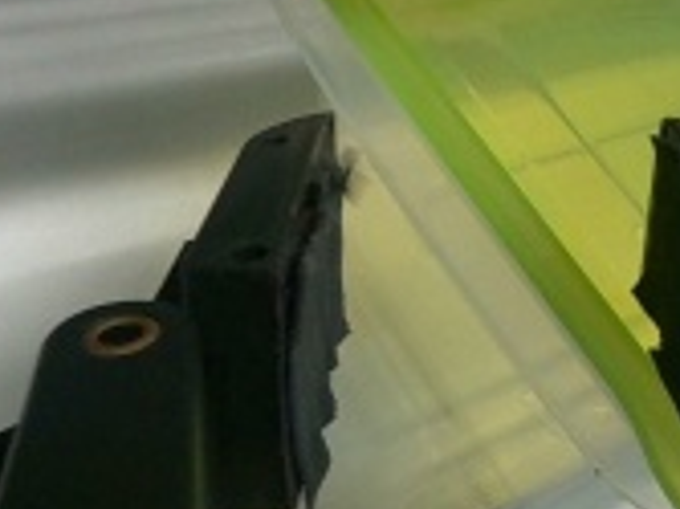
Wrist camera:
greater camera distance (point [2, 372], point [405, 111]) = point [2, 372]
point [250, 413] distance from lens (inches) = 3.1
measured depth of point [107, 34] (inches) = 6.6
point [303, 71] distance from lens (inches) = 6.9
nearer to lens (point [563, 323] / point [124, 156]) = point [563, 323]
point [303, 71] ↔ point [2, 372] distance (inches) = 3.2
